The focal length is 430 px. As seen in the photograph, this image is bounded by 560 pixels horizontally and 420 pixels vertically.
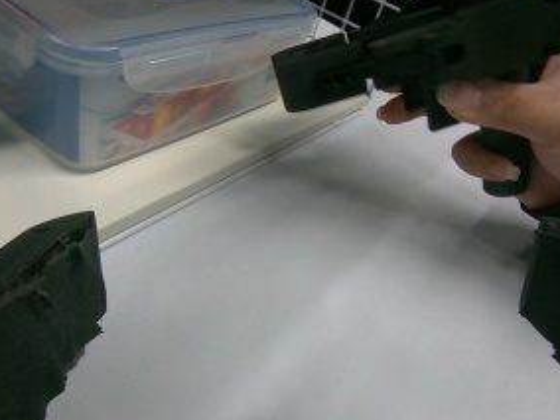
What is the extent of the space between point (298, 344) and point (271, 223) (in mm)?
76

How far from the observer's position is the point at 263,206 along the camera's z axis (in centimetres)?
25.4

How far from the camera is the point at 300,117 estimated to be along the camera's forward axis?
0.323 metres

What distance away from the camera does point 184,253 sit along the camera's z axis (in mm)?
210

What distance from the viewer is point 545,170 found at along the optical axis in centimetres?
24.0

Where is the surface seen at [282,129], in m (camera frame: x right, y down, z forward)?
(0.002, -0.057, 0.302)

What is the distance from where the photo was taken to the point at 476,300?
248mm

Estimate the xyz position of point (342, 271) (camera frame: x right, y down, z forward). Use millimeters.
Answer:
(34, 33, 233)

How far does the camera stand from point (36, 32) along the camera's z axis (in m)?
0.167

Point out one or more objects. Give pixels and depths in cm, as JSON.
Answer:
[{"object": "container", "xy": [121, 58], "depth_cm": 17.6}]

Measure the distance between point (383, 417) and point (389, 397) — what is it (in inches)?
0.41

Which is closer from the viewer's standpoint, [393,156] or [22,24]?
[22,24]

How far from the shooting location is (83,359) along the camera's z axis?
158 millimetres

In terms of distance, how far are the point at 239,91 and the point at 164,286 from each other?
0.138 meters

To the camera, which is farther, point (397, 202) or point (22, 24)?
point (397, 202)

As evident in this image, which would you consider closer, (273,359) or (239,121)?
(273,359)

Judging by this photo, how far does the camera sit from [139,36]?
185 mm

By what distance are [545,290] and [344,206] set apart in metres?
0.199
